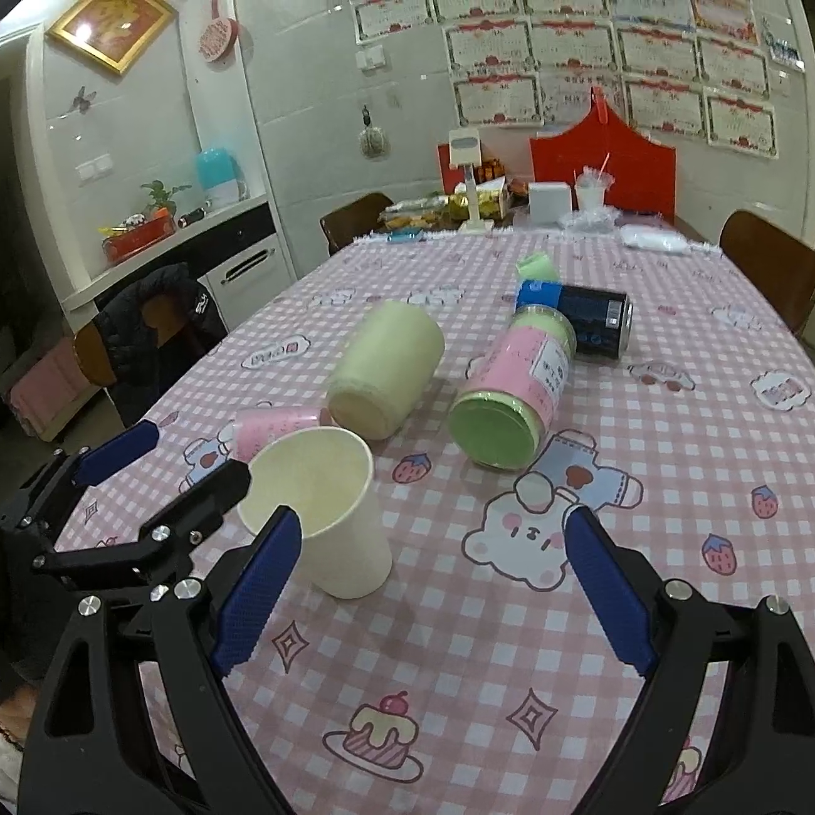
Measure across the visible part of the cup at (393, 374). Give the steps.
Physical size ~ 7.2 cm
Opposite edges: (346, 347), (423, 391)
Apparent size = sqrt((423 - 346)**2 + (391 - 347)**2) = 89 px
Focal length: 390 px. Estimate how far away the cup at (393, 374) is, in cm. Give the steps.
Distance = focal length * physical size / apparent size = 390 * 7.2 / 89 = 31.6 cm
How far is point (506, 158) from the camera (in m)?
1.056
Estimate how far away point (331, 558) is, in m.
0.174
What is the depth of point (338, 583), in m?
0.195
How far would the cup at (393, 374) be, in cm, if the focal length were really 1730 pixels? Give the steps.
Distance = focal length * physical size / apparent size = 1730 * 7.2 / 89 = 140.0 cm
